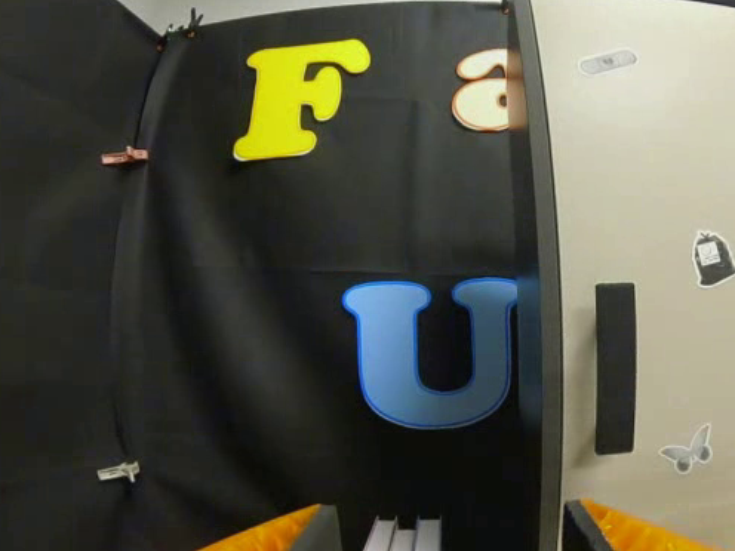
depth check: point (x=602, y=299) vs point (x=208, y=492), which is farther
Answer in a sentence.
For point (x=602, y=299) versus point (x=208, y=492), the deeper object is point (x=208, y=492).
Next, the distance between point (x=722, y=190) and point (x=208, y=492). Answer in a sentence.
The real-world distance between point (x=722, y=190) and point (x=208, y=492) is approximately 1.033 meters.
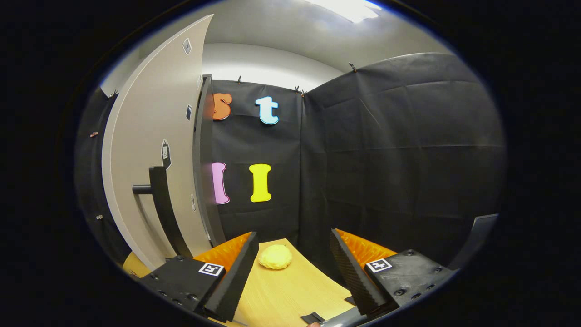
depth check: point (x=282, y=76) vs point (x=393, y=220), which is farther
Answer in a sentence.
For point (x=282, y=76) versus point (x=393, y=220), the deeper object is point (x=282, y=76).
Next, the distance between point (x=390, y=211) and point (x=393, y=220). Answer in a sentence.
The real-world distance between point (x=390, y=211) and point (x=393, y=220) is approximately 0.057 meters.
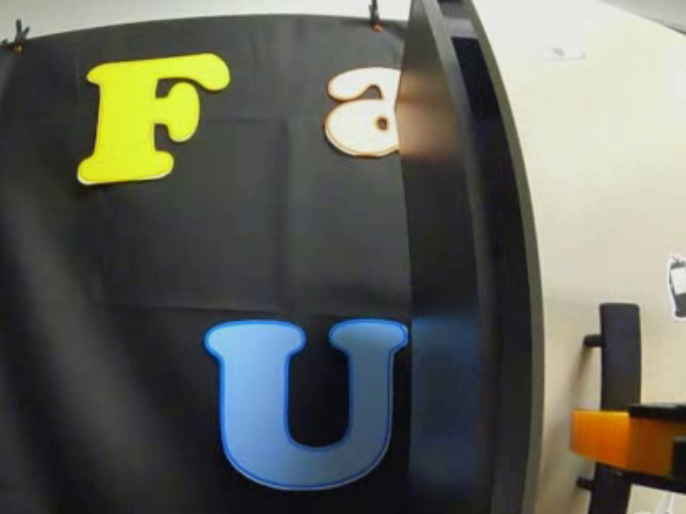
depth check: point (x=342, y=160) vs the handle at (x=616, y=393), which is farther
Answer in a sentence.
For point (x=342, y=160) versus the handle at (x=616, y=393), the deeper object is point (x=342, y=160).
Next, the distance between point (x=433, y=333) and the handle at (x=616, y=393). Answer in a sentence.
The real-world distance between point (x=433, y=333) and the handle at (x=616, y=393) is approximately 0.328 meters.
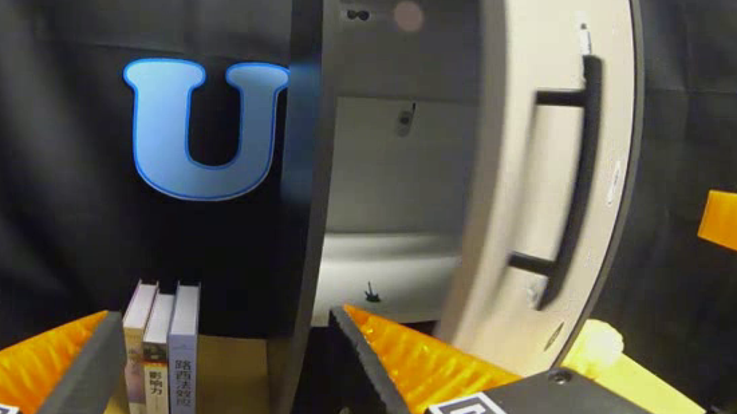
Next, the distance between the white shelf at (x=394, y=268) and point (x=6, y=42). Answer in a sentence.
The real-world distance between the white shelf at (x=394, y=268) and point (x=6, y=42) is approximately 0.838 meters.
